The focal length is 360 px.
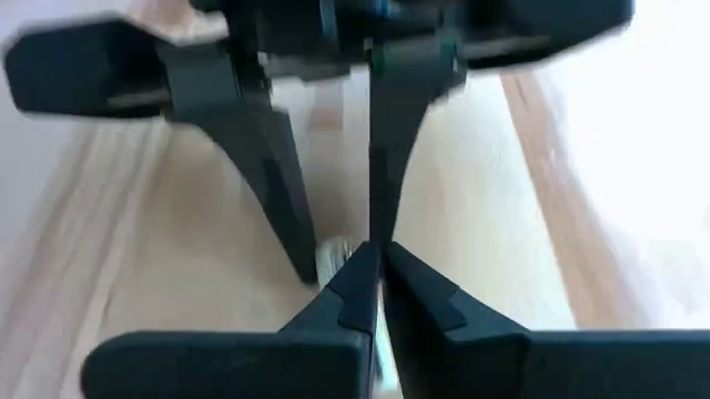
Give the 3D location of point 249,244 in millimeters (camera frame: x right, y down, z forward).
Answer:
(-45, 19, 155)

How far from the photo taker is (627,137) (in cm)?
19.5

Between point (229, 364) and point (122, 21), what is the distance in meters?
0.120

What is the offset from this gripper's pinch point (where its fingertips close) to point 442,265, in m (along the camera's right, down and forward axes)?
(0.028, 0.009, 0.045)

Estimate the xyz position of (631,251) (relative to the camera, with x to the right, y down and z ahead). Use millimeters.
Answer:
(126, 23, 161)

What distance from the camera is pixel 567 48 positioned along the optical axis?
123 millimetres

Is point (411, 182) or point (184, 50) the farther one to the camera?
point (411, 182)

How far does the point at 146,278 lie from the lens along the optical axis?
146 millimetres

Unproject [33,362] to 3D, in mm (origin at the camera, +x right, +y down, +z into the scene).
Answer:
(-115, 58, 128)

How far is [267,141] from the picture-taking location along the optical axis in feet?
0.399

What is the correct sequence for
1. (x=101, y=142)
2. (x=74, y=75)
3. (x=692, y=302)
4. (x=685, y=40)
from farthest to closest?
(x=685, y=40), (x=101, y=142), (x=692, y=302), (x=74, y=75)

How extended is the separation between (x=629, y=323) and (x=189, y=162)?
0.677ft

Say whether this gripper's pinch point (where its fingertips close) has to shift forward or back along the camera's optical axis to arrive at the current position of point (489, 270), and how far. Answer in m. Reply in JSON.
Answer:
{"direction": "forward", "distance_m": 0.044}

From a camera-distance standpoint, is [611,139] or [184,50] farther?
[611,139]

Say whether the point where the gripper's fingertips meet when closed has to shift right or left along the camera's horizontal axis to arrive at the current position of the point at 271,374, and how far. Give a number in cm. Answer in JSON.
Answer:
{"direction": "left", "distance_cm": 1.9}

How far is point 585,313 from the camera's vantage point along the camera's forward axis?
146 millimetres

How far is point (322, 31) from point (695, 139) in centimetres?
21.7

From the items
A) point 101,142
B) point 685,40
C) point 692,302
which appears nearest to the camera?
point 692,302

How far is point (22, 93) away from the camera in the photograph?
0.110 meters

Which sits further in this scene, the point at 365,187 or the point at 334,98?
the point at 334,98

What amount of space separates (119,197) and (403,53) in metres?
0.140

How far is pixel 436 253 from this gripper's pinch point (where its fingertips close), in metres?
0.054

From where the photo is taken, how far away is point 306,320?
0.061 metres

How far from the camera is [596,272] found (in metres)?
0.155

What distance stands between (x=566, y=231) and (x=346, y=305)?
139mm

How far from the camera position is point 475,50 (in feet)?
0.414

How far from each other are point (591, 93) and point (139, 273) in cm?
25.6
